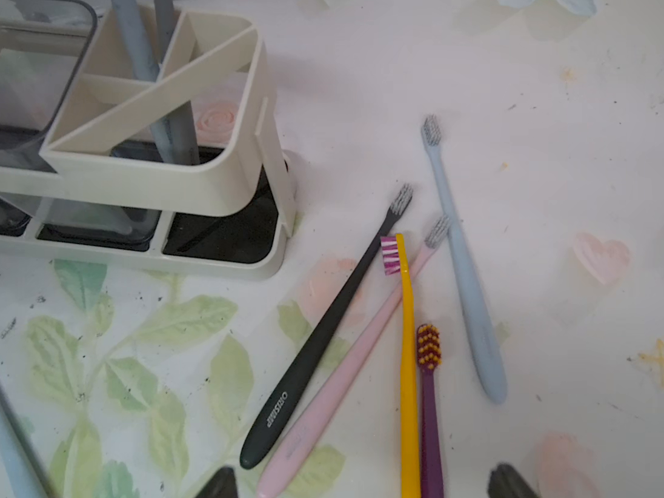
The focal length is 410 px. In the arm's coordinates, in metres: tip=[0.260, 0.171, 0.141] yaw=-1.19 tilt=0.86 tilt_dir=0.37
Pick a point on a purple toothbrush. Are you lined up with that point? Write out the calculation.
Purple toothbrush: pixel (432, 438)
Going straight down, the gripper lands at: (362, 454)
Offset right in the picture ≈ 0.039 m
Offset up in the picture ≈ 0.008 m
Picture right, in the arm's axes = (cos(yaw), sin(yaw)) = (cos(-1.19), sin(-1.19)) = (0.372, -0.928)
Picture up, in the arm's axes = (-sin(yaw), cos(yaw)) = (0.928, 0.372)
Move = offset right · picture right + offset up · picture up = 0.039 · (0.372, -0.928) + 0.008 · (0.928, 0.372) = (0.022, -0.033) m
Target = tip + move = (0.260, 0.171) + (0.022, -0.033) = (0.282, 0.138) m
Length of the move = √(0.022² + (-0.033)²) = 0.040 m
Lined up (within 0.02 m)? 0.040 ≥ 0.02, so no
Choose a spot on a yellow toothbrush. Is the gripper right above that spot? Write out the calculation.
Yellow toothbrush: pixel (408, 405)
Going straight down, the gripper lands at: (362, 454)
Offset right in the picture ≈ 0.025 m
Offset up in the picture ≈ 0.023 m
Picture right, in the arm's axes = (cos(yaw), sin(yaw)) = (cos(-1.19), sin(-1.19)) = (0.372, -0.928)
Picture up, in the arm's axes = (-sin(yaw), cos(yaw)) = (0.928, 0.372)
Move = offset right · picture right + offset up · picture up = 0.025 · (0.372, -0.928) + 0.023 · (0.928, 0.372) = (0.031, -0.015) m
Target = tip + move = (0.260, 0.171) + (0.031, -0.015) = (0.291, 0.156) m
Length of the move = √(0.031² + (-0.015)²) = 0.034 m
Lined up (within 0.02 m)? 0.034 ≥ 0.02, so no
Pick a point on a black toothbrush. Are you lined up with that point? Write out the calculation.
Black toothbrush: pixel (308, 362)
Going straight down, the gripper lands at: (362, 454)
Offset right in the picture ≈ -0.031 m
Offset up in the picture ≈ 0.045 m
Picture right, in the arm's axes = (cos(yaw), sin(yaw)) = (cos(-1.19), sin(-1.19)) = (0.372, -0.928)
Picture up, in the arm's axes = (-sin(yaw), cos(yaw)) = (0.928, 0.372)
Move = offset right · picture right + offset up · picture up = -0.031 · (0.372, -0.928) + 0.045 · (0.928, 0.372) = (0.030, 0.046) m
Target = tip + move = (0.260, 0.171) + (0.030, 0.046) = (0.290, 0.217) m
Length of the move = √(0.030² + 0.046²) = 0.055 m
Lined up (within 0.02 m)? 0.055 ≥ 0.02, so no
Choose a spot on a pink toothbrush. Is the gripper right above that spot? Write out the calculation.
Pink toothbrush: pixel (354, 362)
Going straight down, the gripper lands at: (362, 454)
Offset right in the picture ≈ -0.005 m
Offset up in the picture ≈ 0.045 m
Picture right, in the arm's axes = (cos(yaw), sin(yaw)) = (cos(-1.19), sin(-1.19)) = (0.372, -0.928)
Picture up, in the arm's axes = (-sin(yaw), cos(yaw)) = (0.928, 0.372)
Move = offset right · picture right + offset up · picture up = -0.005 · (0.372, -0.928) + 0.045 · (0.928, 0.372) = (0.040, 0.021) m
Target = tip + move = (0.260, 0.171) + (0.040, 0.021) = (0.300, 0.192) m
Length of the move = √(0.040² + 0.021²) = 0.045 m
Lined up (within 0.02 m)? 0.045 ≥ 0.02, so no
